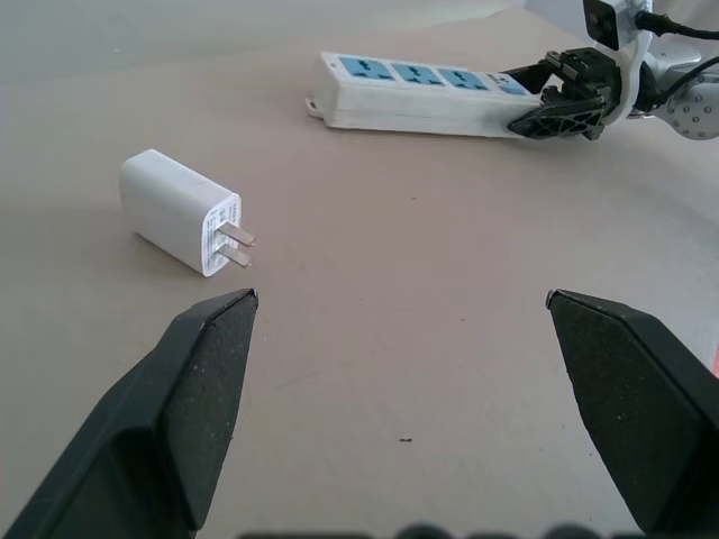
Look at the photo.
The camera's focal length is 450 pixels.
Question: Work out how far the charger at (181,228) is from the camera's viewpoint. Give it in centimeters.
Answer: Roughly 19.2 cm from the viewpoint.

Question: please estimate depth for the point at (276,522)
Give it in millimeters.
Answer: I'd say 148 mm.

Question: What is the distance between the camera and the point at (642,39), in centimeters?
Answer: 33.4 cm from the camera.

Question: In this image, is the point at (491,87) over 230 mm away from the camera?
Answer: Yes

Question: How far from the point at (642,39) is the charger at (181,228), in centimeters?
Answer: I get 36.2 cm.

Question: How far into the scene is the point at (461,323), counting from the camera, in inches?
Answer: Depth: 9.0 in.

